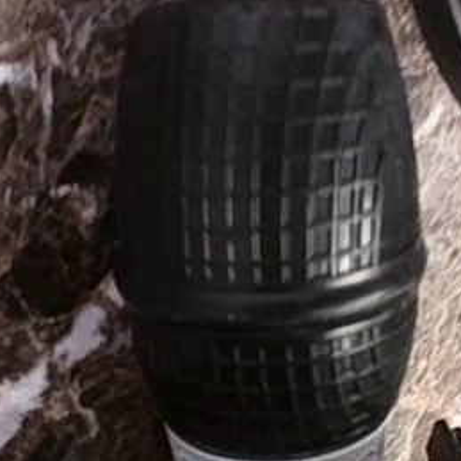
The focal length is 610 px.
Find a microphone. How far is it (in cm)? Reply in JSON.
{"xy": [269, 264], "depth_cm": 7.2}
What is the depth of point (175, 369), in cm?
7.6
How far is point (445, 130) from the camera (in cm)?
14.0
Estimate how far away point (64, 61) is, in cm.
9.6
